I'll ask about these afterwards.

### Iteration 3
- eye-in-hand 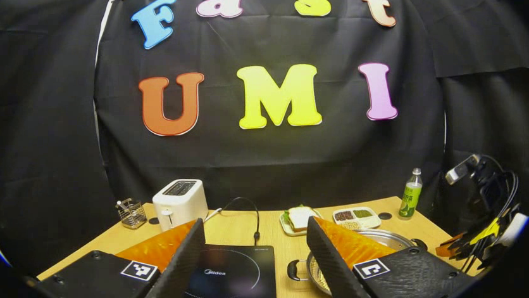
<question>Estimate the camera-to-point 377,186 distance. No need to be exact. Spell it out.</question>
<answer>eighty-two centimetres</answer>
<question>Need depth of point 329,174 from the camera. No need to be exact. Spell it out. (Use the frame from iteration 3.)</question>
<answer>eighty centimetres</answer>

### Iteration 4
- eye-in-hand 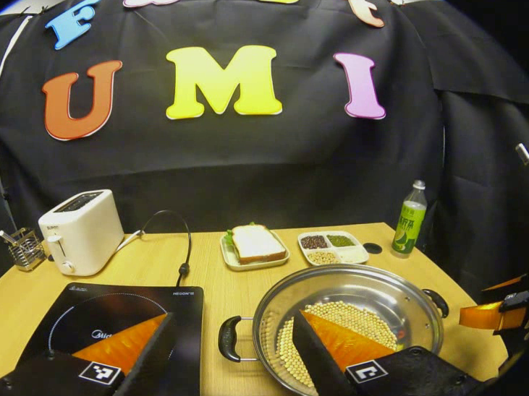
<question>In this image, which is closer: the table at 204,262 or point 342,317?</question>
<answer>point 342,317</answer>
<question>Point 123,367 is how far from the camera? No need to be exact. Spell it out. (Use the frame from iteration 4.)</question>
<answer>six centimetres</answer>
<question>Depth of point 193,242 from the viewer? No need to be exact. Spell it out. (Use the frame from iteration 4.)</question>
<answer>fifty-seven centimetres</answer>
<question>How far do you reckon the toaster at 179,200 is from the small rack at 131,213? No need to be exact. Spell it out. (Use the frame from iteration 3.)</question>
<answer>twenty-one centimetres</answer>
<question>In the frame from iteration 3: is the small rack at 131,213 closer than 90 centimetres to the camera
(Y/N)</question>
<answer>Y</answer>
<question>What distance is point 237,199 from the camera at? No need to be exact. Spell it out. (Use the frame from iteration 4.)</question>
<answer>sixty-eight centimetres</answer>
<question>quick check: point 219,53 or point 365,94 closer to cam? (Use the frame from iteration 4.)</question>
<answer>point 219,53</answer>
